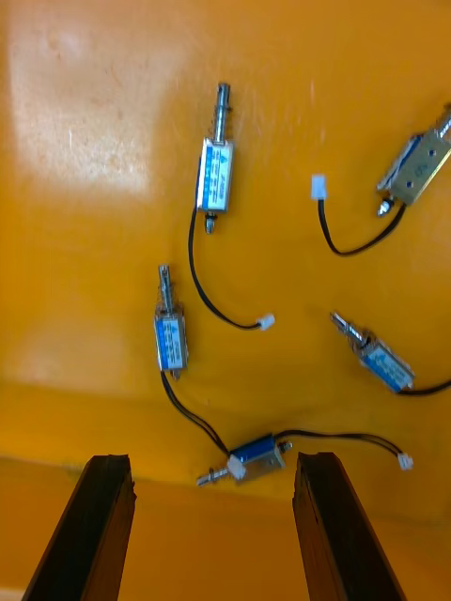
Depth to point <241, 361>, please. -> Roughly 19.6 cm.
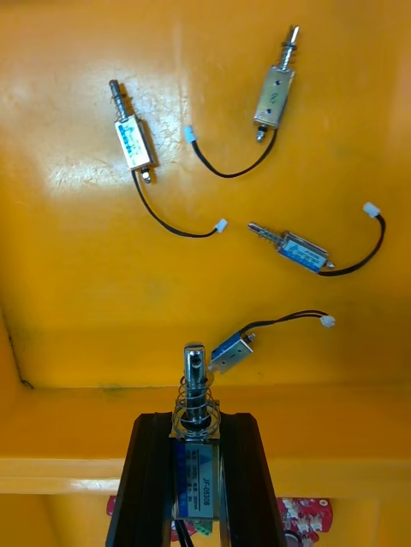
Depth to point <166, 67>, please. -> Roughly 19.9 cm.
